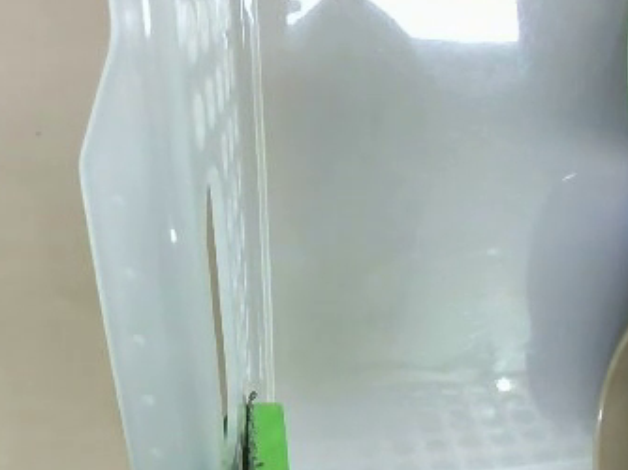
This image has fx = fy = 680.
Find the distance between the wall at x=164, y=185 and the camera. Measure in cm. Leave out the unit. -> 8.9
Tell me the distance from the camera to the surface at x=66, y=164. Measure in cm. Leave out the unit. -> 17.0
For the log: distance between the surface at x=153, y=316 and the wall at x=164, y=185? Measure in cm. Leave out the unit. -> 1.8
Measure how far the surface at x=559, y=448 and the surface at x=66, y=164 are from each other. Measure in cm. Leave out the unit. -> 18.8
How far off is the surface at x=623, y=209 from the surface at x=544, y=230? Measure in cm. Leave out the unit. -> 2.8
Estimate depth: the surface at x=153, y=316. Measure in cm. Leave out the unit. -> 9.0
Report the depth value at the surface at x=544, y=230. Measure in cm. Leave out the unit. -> 19.8
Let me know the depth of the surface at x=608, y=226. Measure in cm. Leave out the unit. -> 20.0
